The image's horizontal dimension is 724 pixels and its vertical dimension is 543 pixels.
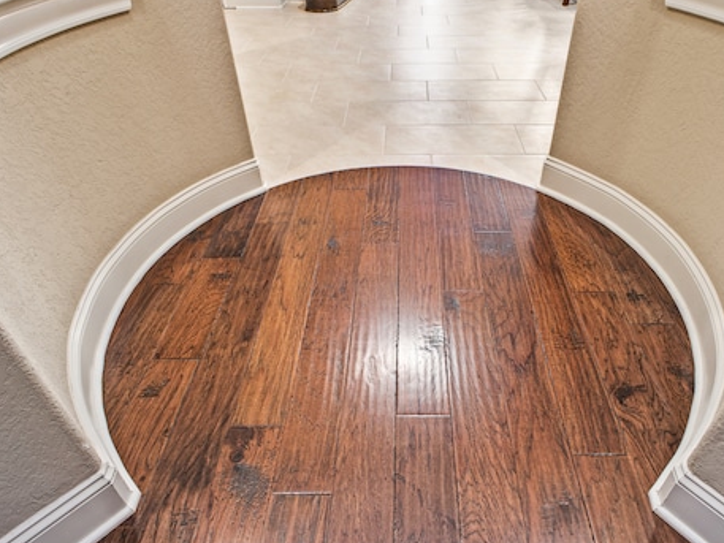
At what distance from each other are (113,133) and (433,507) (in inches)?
55.3

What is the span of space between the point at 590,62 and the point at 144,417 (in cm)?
182

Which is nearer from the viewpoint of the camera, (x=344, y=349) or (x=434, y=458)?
(x=434, y=458)

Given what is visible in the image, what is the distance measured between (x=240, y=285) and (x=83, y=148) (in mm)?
615

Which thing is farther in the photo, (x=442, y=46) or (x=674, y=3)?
(x=442, y=46)

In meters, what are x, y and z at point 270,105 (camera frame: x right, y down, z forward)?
(-0.54, -0.99, 3.17)

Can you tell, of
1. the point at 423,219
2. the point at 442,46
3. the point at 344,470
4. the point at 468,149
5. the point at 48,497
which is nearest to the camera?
the point at 48,497

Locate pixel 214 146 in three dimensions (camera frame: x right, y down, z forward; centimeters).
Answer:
(-56, -48, 205)

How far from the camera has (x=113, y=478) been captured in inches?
45.5

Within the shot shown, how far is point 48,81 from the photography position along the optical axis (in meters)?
1.41

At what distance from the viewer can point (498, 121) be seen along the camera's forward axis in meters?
2.86

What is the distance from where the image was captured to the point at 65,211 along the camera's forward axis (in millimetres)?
1481

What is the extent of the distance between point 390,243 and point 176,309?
796 millimetres

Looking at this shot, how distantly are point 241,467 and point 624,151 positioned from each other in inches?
63.7

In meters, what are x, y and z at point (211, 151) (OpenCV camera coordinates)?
(-0.57, -0.46, 2.05)

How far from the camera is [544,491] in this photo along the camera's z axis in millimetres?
1171

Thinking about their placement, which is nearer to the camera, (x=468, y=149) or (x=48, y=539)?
(x=48, y=539)

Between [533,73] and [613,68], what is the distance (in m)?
1.91

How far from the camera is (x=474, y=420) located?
4.39 ft

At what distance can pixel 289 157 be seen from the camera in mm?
2603

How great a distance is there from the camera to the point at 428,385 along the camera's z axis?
1.44 meters

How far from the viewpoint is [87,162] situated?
1.56m

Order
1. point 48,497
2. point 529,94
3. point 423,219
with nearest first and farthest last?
1. point 48,497
2. point 423,219
3. point 529,94
